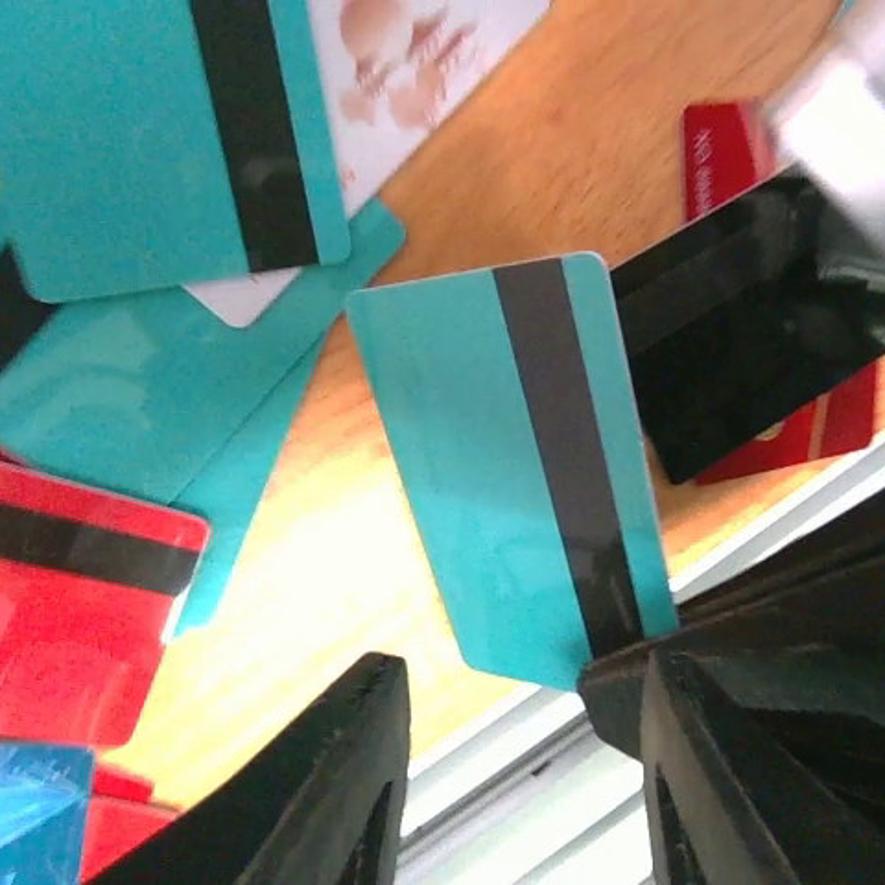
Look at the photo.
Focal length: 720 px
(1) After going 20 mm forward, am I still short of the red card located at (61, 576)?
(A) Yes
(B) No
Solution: (A) Yes
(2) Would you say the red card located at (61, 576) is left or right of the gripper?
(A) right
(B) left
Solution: (B) left
